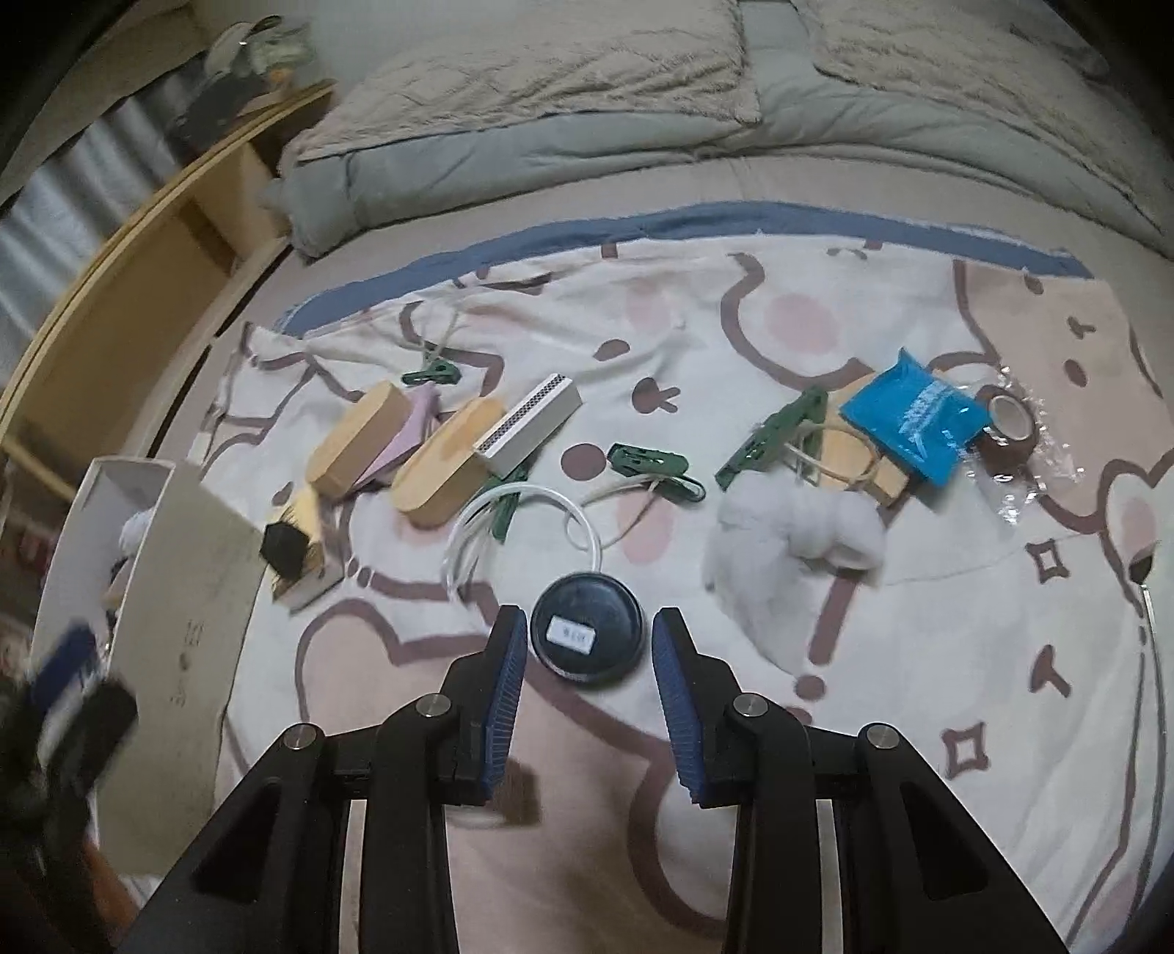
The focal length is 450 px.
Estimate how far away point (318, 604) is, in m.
0.250
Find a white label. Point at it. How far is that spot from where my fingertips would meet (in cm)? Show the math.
Where the fingertips would meet: at (594, 630), depth ~ 12.9 cm
White label: at (569, 634), depth ~ 18.3 cm
Forward = object depth - fingertip depth = 18.3 - 12.9 = 5.4 cm
Right of the fingertips ~ -1.0 cm
Down from the fingertips ~ 1.7 cm
Total distance = sqrt(forward**2 + right**2 + down**2) = sqrt(5.4**2 + (-1.0)**2 + 1.7**2) = 5.7 cm
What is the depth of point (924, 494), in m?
0.180
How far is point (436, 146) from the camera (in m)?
0.451
